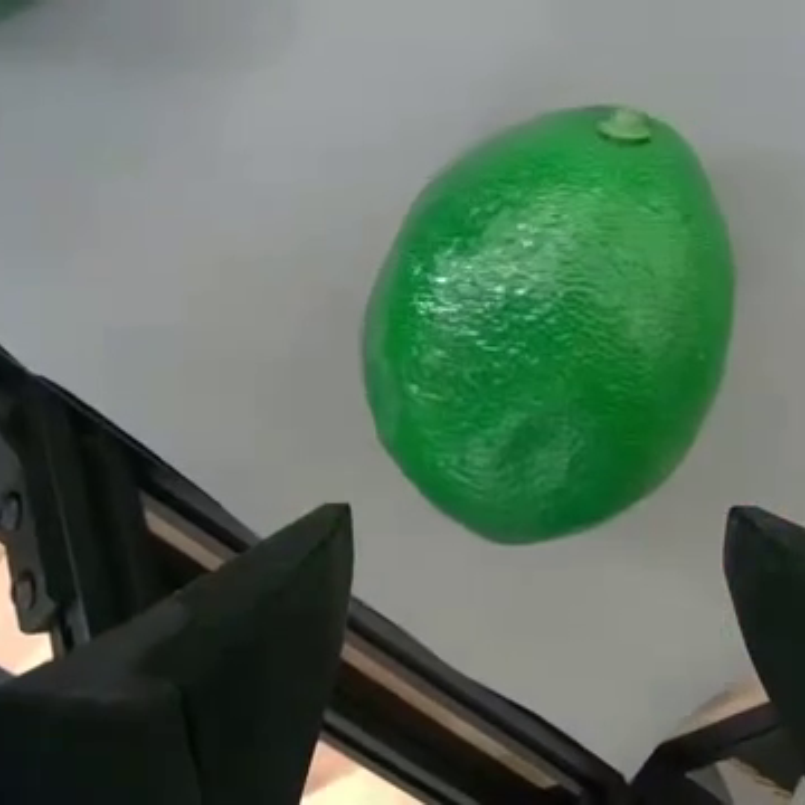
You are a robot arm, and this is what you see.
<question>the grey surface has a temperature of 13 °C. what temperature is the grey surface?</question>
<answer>the grey surface is at 13 °C.</answer>
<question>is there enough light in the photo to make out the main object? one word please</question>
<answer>yes</answer>
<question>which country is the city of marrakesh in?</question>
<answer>marrakesh is in morocco.</answer>
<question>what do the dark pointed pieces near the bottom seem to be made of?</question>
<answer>they look like they're made of dark plastic or rubber.</answer>
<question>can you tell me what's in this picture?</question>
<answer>a shiny green lime, maybe a fake one, sits on a plain grey surface with parts of a black gripper showing along the bottom.</answer>
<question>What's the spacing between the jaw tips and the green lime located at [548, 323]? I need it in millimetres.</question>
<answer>32</answer>
